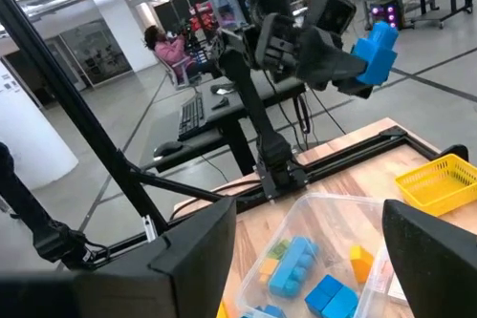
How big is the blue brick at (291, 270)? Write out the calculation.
Physical size ≈ 12.4 cm
Opposite edges: (279, 295), (307, 239)
Apparent size = sqrt((307 - 279)^2 + (295 - 239)^2) = 63 px
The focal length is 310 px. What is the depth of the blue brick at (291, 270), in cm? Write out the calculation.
Distance = focal length * physical size / apparent size = 310 * 12.4 / 63 = 61.0 cm
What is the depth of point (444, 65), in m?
3.324
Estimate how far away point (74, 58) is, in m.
5.511
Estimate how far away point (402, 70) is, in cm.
357.6
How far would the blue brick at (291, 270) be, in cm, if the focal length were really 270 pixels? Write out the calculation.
Distance = focal length * physical size / apparent size = 270 * 12.4 / 63 = 53.1 cm
